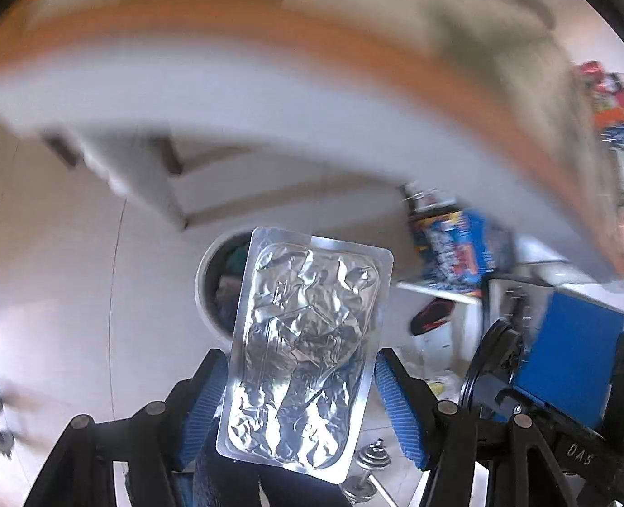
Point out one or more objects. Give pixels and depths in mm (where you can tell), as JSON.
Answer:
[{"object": "white round bin", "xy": [204, 289], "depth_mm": 488}, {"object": "crumpled silver foil tray", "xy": [302, 348], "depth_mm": 105}, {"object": "dumbbell", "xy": [370, 461], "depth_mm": 712}, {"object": "blue-seated chair", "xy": [569, 357]}]

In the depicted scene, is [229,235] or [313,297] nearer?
[313,297]

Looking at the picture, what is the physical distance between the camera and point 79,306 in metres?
0.569

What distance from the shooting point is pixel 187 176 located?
697mm

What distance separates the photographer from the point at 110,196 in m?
0.621

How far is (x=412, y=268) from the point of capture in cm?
90.8

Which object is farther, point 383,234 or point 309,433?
point 383,234

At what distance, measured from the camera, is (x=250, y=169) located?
29.70 inches

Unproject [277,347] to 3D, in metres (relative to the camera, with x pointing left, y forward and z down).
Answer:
(0.014, 0.105, 0.037)

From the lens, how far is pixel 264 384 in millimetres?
103

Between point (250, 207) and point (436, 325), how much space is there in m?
0.744

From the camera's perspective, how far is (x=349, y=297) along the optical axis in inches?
4.27

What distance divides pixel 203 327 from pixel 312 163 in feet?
1.870

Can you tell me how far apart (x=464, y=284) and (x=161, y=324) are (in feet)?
2.841

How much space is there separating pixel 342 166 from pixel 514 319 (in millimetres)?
653

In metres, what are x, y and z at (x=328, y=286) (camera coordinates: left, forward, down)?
(-0.007, 0.109, 0.013)

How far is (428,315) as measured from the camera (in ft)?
2.947
